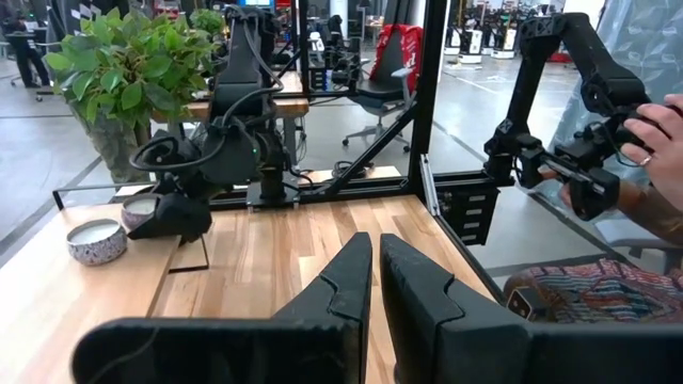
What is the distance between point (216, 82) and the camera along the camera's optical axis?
0.46m

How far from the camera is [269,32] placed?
607 mm

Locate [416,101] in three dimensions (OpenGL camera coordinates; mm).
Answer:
(169, 218, -805)

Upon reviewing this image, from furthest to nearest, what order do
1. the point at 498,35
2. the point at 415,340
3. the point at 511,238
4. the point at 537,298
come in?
the point at 498,35
the point at 511,238
the point at 537,298
the point at 415,340

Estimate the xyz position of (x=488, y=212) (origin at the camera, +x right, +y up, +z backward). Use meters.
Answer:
(0.423, -0.052, -1.013)

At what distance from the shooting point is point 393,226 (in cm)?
78.6

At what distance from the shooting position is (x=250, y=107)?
45.6 centimetres

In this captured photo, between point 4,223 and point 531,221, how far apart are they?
3.26m

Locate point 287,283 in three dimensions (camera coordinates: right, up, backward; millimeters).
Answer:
(-101, -156, -614)

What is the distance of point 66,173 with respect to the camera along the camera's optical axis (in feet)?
8.68

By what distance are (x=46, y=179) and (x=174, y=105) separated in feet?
9.24

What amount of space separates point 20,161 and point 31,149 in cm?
25.5

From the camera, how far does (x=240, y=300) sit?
1.888 ft

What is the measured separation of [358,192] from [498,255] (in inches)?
53.46

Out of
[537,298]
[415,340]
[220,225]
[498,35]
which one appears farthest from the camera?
[498,35]

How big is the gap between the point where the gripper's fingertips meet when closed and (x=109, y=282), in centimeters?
41.5

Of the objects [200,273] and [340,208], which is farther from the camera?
[340,208]

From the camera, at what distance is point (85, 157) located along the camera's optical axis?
2.91 meters

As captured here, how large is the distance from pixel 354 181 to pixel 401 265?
897 millimetres

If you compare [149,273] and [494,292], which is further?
[494,292]

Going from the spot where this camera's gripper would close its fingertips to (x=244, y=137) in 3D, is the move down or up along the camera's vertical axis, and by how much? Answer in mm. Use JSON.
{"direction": "up", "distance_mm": 88}

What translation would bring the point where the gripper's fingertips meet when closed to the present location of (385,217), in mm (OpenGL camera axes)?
(88, -33, -714)

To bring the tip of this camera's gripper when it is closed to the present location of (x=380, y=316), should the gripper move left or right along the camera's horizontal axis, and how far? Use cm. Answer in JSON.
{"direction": "right", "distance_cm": 4.8}

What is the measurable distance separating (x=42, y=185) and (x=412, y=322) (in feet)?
10.73

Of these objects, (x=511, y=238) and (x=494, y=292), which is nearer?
(x=494, y=292)

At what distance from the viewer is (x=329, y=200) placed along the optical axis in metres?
0.91

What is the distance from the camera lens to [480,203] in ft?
3.26
